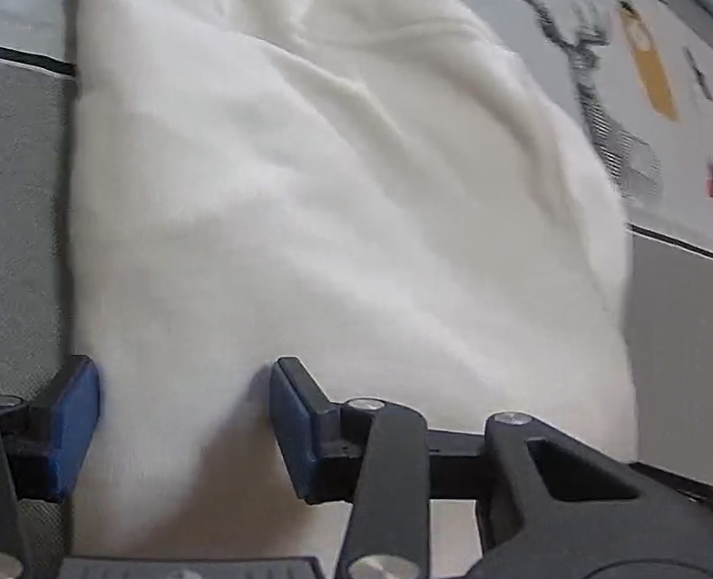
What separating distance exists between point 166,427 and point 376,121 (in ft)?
0.40

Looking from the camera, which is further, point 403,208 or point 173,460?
point 403,208

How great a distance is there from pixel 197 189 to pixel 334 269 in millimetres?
44

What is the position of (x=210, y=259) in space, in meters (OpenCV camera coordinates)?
(-0.037, -0.008, 0.171)

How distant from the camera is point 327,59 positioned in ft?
0.74

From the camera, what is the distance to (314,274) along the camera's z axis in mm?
184

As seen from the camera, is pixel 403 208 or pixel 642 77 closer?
pixel 403 208

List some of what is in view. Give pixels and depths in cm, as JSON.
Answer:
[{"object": "white garment", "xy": [328, 186], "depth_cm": 20.1}]

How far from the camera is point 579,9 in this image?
0.50 meters

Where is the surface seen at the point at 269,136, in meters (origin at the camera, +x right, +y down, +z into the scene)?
(-0.025, -0.045, 0.195)

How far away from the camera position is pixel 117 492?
0.15m

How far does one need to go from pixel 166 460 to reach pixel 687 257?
1.494 feet

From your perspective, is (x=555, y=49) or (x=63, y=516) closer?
(x=63, y=516)

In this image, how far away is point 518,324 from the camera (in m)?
0.23

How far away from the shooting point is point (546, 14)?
45.0cm

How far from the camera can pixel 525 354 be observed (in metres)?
0.22

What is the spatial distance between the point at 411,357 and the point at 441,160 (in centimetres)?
7.5

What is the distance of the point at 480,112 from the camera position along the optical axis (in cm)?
24.6
